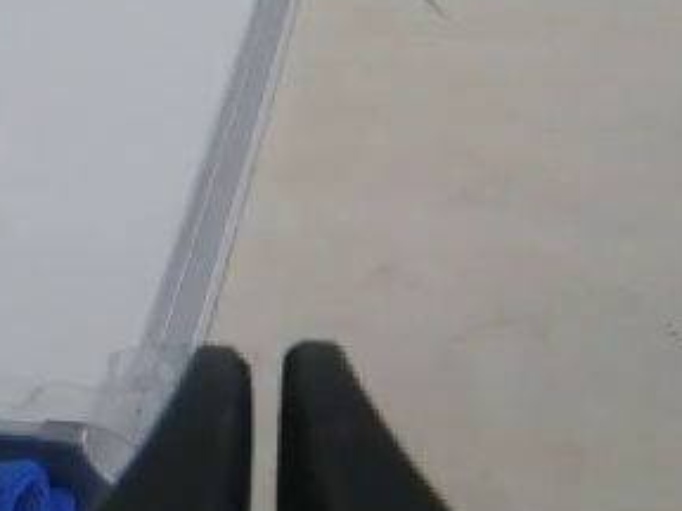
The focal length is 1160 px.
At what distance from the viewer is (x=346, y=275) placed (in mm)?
369

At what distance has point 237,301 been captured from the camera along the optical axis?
1.192 feet

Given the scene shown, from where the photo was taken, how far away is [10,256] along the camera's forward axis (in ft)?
1.257

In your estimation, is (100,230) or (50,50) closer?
(100,230)

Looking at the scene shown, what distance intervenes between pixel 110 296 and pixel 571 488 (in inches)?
5.88

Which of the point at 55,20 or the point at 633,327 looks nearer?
the point at 633,327

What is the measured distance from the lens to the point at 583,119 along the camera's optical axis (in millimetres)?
416

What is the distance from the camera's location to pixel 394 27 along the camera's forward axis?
46.8 cm

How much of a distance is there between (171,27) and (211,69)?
0.128ft

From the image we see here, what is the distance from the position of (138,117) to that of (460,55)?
127 mm

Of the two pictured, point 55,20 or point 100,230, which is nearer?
point 100,230

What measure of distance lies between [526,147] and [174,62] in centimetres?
14.7

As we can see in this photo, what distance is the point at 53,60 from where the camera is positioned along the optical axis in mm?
466

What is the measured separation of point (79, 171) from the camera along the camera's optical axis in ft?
1.356

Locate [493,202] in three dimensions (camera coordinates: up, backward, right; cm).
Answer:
(1.8, -38.8, 5.0)

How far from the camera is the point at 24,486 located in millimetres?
282

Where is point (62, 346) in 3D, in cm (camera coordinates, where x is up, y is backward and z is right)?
(-2.7, -35.4, -8.4)

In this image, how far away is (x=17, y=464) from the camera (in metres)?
0.287

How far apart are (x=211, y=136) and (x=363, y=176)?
0.200ft

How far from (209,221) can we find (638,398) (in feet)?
0.480

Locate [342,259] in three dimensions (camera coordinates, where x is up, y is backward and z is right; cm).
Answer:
(-0.1, -37.4, 0.0)
